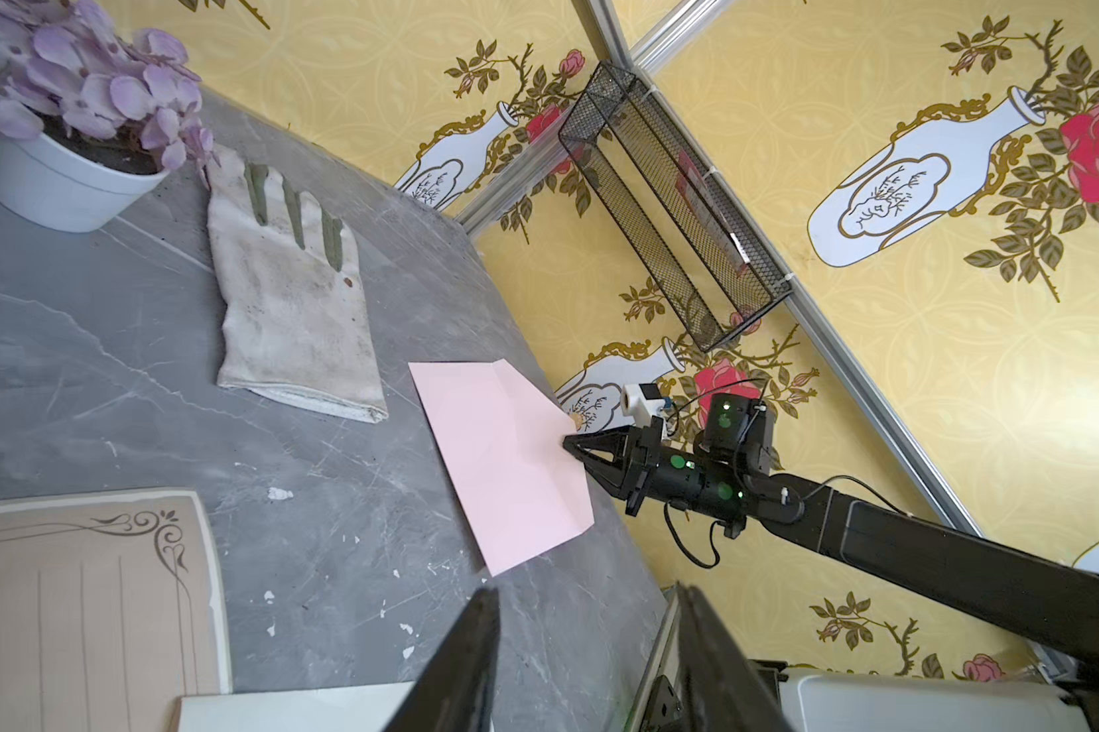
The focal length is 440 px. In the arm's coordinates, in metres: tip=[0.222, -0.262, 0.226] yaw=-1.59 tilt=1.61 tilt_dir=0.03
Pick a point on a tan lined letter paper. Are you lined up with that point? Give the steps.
Tan lined letter paper: at (79, 593)
Where the gripper would land, going straight down: below the picture
Gap right in the picture ≈ -0.072 m
Gap up in the picture ≈ 0.069 m
Picture right, in the arm's axes = (cos(yaw), sin(yaw)) = (cos(-1.59), sin(-1.59)) = (-0.019, -1.000)
Picture up, in the arm's axes = (-sin(yaw), cos(yaw)) = (1.000, -0.019)
Move = gap right · picture right + gap up · picture up = -0.072 · (-0.019, -1.000) + 0.069 · (1.000, -0.019) = (0.070, 0.071) m
Goal = tip + move = (0.222, -0.262) + (0.070, 0.071) = (0.292, -0.191) m
Length of the move = √(0.070² + 0.071²) = 0.100 m
Lined up (within 0.02 m)? 0.100 ≥ 0.02, so no
